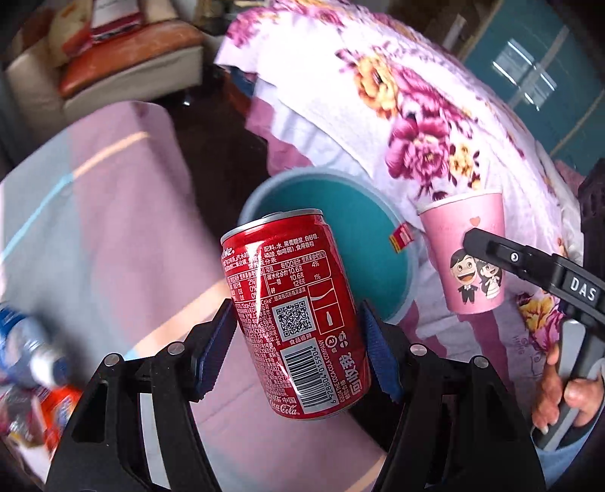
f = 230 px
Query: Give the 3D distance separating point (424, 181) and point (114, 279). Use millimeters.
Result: 390 mm.
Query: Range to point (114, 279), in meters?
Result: 0.142 m.
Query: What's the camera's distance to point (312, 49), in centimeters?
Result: 31.5 cm.
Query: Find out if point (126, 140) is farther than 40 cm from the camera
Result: No.
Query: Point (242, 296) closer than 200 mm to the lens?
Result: Yes.
